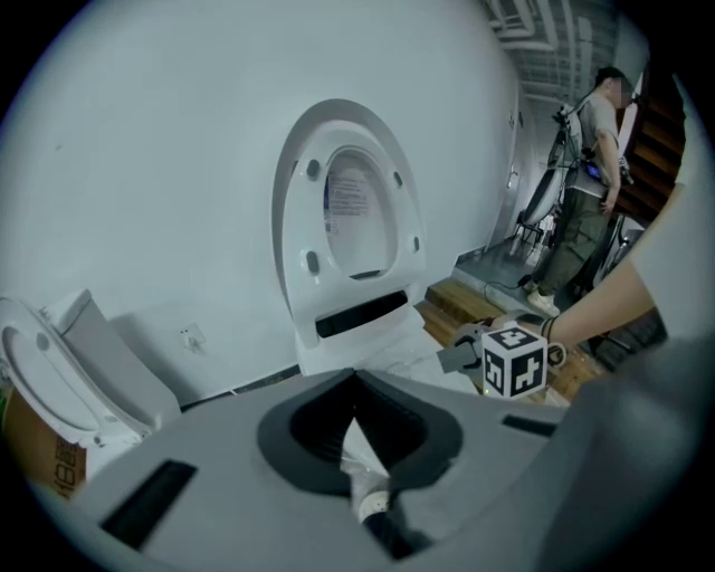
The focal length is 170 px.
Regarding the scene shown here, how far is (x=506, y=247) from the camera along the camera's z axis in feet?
7.163

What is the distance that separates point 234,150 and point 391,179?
1.222 ft

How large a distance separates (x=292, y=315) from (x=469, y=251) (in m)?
1.640

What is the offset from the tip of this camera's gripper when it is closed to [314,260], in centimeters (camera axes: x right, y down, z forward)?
(-8.2, -9.7, 18.0)

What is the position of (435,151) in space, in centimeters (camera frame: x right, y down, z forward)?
(34.0, -58.1, 57.5)

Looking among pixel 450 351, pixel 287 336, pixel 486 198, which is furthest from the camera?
pixel 486 198

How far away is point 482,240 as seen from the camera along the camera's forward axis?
1.493 metres

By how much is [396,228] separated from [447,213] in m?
0.648

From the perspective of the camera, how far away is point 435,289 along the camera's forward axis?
3.748 feet

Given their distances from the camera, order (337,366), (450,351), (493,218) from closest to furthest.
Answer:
(450,351)
(337,366)
(493,218)

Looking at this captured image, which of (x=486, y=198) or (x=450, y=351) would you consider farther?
(x=486, y=198)

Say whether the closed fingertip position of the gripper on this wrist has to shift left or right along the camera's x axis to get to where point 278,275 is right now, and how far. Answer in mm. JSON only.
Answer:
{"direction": "left", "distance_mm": 142}

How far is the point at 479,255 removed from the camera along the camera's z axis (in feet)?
5.358

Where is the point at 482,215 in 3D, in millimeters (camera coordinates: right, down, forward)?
(1086, -614, 1201)

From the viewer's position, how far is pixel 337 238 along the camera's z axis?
403 mm

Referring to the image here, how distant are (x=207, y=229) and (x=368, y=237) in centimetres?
40.3

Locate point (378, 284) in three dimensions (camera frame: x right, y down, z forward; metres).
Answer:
(0.052, -0.004, 0.400)

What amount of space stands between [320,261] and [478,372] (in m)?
0.354

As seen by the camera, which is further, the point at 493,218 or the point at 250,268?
the point at 493,218

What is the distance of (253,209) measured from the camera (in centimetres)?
34.9

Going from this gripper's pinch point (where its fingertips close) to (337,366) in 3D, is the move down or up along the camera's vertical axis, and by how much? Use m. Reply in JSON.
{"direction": "down", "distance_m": 0.142}

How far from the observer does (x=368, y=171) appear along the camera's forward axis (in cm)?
38.0

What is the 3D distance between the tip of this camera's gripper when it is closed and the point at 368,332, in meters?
0.329

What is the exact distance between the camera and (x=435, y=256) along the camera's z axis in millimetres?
995

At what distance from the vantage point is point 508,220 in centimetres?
205.2

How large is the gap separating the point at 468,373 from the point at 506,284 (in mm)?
1374
